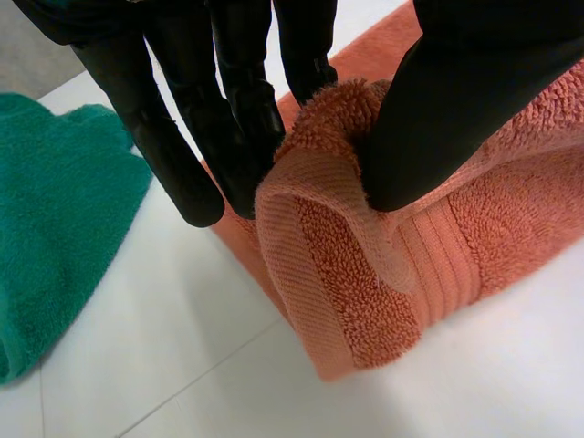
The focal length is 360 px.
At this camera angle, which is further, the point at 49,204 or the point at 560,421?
the point at 49,204

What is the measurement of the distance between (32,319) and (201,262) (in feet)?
0.37

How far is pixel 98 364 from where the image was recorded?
223 millimetres

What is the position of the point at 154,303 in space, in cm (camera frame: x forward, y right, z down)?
(23.9, -9.3, 5.5)

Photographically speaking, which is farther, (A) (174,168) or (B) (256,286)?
(B) (256,286)

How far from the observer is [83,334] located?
0.782ft

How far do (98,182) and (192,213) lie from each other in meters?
0.21

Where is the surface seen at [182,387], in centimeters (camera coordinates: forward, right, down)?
(20.5, -6.3, 9.5)

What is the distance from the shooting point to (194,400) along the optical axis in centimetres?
20.0

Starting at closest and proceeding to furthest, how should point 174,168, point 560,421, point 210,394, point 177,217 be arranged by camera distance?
point 174,168 < point 560,421 < point 210,394 < point 177,217

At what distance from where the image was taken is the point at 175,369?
0.21m

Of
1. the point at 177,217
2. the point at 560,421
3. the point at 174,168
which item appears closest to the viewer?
the point at 174,168

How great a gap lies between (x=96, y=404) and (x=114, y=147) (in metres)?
0.21

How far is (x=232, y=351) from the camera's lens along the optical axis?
0.21 metres

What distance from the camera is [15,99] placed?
1.136 feet

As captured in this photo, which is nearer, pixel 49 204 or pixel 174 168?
pixel 174 168

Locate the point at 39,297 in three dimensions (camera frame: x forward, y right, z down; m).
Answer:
(0.239, -0.171, 0.051)

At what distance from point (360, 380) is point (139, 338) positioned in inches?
5.51

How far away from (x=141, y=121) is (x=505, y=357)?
18.5 cm

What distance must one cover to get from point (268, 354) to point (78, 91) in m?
0.49

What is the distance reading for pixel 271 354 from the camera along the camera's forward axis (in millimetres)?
204

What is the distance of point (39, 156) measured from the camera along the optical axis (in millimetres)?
303

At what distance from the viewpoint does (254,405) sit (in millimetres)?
192
